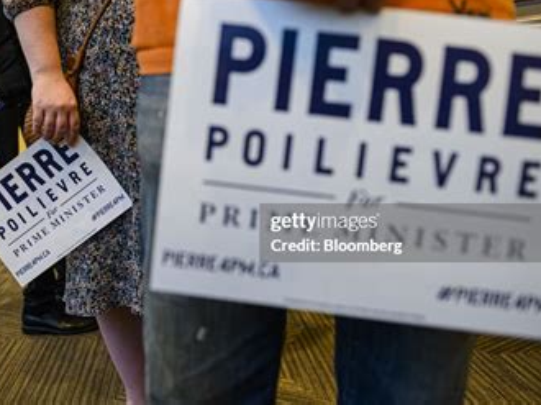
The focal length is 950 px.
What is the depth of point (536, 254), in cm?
210.5
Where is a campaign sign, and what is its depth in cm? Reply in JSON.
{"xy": [45, 205], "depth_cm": 283.1}
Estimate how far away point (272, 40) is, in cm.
211.4
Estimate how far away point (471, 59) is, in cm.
210.1
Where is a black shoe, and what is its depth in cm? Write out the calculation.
Position in the image: (56, 323)
Edge pixels: (22, 323), (95, 323)
Size in the image = 95 - 22 = 73 px
Physical size ≈ 30.7 cm
Distance from the camera = focal length * physical size / size in the image = 950 * 30.7 / 73 = 399.5 cm
